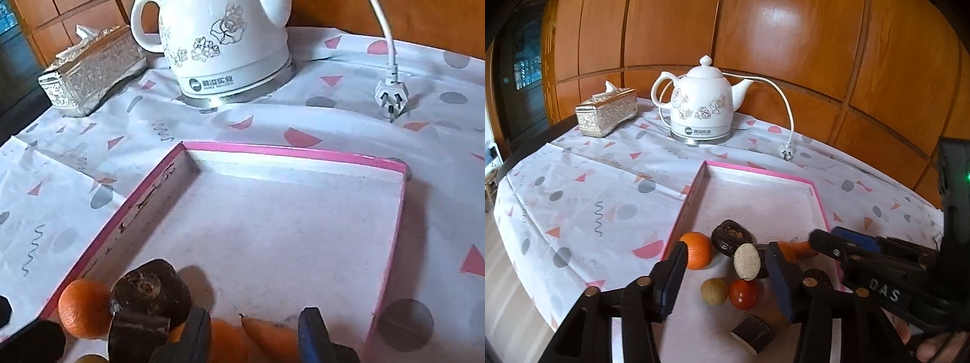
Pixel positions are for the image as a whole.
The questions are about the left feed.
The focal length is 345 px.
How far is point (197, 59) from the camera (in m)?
0.340
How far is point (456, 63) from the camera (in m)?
0.293
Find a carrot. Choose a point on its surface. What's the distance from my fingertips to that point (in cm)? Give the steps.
Where the fingertips would meet: at (255, 319), depth ≈ 12.9 cm
Carrot: at (273, 337), depth ≈ 15.9 cm
Forward = object depth − fingertip depth = 15.9 − 12.9 = 3.0 cm
Right of the fingertips ≈ 0.8 cm
Down from the fingertips ≈ 1.7 cm
Distance = √(forward² + right² + down²) = √(3.0² + 0.8² + 1.7²) = 3.5 cm
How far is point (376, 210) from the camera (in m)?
0.218
